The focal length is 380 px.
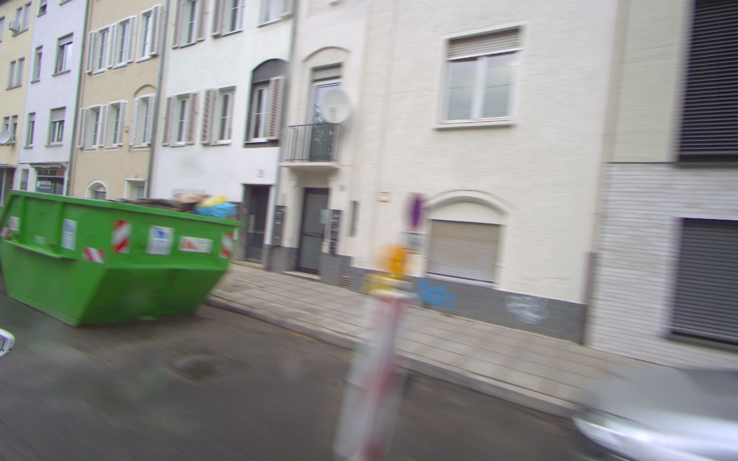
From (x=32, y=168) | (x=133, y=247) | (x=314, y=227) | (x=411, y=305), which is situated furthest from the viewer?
(x=32, y=168)

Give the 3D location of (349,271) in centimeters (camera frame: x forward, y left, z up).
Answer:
(881, 48, -68)

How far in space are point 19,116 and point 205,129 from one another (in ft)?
53.5

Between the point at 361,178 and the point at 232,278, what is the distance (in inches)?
140

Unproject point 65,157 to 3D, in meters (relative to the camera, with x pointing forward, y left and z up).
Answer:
(17.25, 13.87, 3.66)

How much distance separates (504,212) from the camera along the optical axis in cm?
711

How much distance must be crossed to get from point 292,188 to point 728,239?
8.52 m

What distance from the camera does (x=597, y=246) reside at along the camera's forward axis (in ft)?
19.9

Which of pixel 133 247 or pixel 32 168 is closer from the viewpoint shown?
pixel 133 247

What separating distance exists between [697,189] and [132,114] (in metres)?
16.7

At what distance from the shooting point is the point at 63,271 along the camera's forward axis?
15.0ft

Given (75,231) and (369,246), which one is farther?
(369,246)

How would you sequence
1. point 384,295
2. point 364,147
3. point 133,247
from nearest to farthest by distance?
point 133,247, point 384,295, point 364,147

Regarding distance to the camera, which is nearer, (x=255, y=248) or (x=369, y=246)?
(x=369, y=246)

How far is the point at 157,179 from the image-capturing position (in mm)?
13278

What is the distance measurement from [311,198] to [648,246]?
7.32m

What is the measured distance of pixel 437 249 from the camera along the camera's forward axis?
776cm

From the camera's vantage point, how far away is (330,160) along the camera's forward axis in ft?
29.1

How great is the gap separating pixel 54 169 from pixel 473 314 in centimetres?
2171

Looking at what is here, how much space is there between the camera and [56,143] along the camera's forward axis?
17.8 meters

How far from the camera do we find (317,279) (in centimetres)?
915

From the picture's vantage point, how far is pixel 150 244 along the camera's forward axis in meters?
4.58

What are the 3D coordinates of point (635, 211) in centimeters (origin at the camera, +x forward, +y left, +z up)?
(574, -400, 42)
